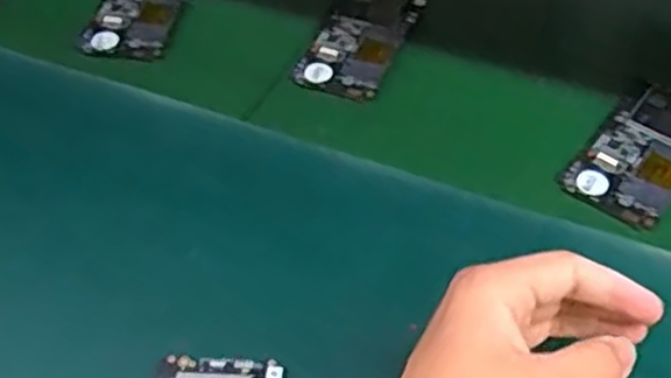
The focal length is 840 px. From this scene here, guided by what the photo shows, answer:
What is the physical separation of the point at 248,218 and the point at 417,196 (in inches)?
4.12

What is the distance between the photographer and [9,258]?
53.5 cm

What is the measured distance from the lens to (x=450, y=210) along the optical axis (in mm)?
497

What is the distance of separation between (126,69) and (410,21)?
214 mm

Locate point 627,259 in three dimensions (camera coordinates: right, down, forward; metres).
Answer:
(0.166, 0.040, 0.474)

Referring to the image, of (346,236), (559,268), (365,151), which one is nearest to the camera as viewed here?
(559,268)

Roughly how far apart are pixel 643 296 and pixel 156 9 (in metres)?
0.43

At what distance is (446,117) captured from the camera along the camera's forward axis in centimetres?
58.4

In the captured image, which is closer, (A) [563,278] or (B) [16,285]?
(A) [563,278]

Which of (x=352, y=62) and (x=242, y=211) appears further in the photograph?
(x=352, y=62)

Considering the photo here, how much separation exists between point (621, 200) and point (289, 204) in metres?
0.21

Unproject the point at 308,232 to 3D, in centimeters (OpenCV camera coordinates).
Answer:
(-1.6, 2.7, 51.8)

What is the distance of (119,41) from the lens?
2.093 feet

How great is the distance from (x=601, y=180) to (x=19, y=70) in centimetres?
38.1

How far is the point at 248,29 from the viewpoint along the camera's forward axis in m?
0.67

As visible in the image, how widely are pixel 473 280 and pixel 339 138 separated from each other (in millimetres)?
250

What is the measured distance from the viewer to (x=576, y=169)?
53.8 cm

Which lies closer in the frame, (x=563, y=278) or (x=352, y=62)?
(x=563, y=278)

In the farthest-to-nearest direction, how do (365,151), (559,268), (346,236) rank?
1. (365,151)
2. (346,236)
3. (559,268)

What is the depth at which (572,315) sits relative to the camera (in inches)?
15.53

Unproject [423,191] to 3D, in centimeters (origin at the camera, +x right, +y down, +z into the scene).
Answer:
(5.3, 0.2, 50.5)

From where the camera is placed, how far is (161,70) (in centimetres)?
63.1

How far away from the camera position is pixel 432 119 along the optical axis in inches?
22.96
